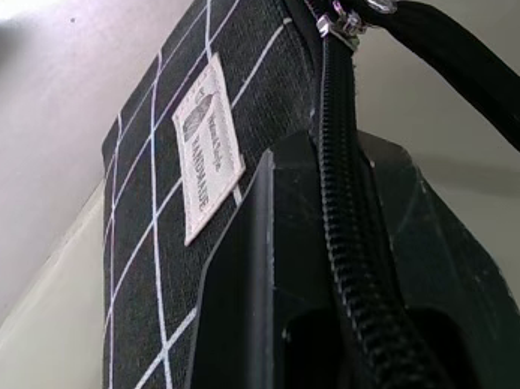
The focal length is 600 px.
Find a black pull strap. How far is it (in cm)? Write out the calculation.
Pixel: (460, 72)
Opposite edges: (442, 75), (474, 35)
Apparent span = sqrt((474 - 442)**2 + (75 - 35)**2) = 51 px
Actual span ~ 1.0 cm
Depth = focal length * actual span / apparent span = 600 * 1.0 / 51 = 11.8 cm
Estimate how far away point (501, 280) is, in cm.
6.6
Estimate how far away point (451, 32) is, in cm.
11.6
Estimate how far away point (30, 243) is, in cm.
23.9
